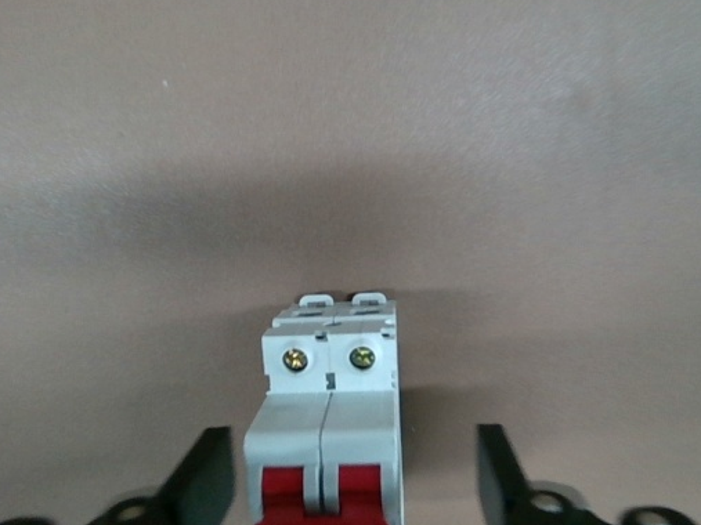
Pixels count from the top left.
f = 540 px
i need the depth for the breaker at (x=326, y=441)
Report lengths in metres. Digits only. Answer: 0.127
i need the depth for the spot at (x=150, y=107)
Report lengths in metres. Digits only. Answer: 0.176
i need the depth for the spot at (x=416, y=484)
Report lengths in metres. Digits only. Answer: 0.194
